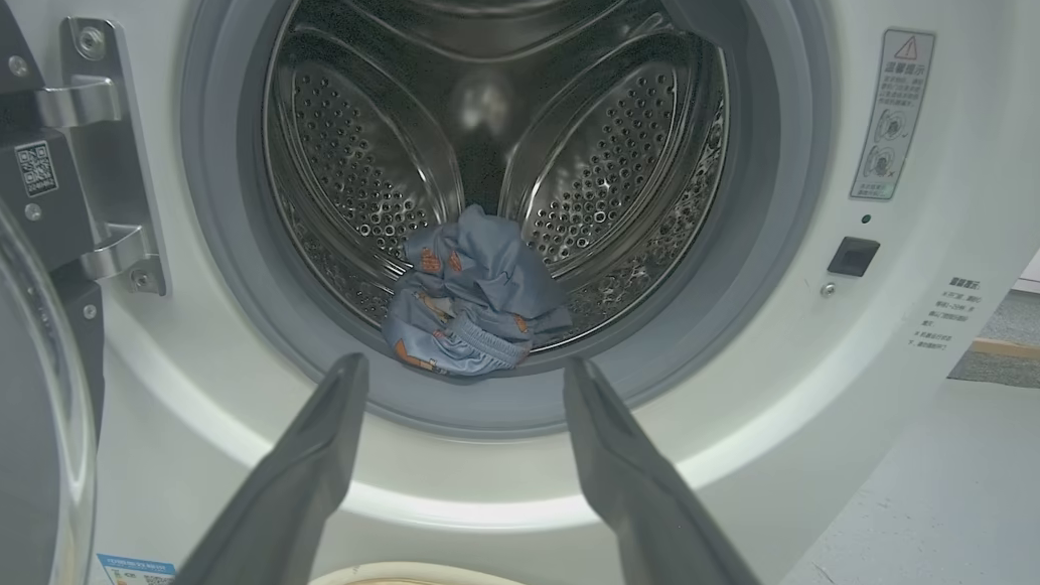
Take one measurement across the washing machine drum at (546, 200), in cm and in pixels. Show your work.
True span ≈ 33.5 cm
Edges: (194, 200), (810, 200)
Span in the image = 810 - 194 = 616 px
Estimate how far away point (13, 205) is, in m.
0.20
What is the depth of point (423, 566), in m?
0.39
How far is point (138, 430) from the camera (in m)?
0.34
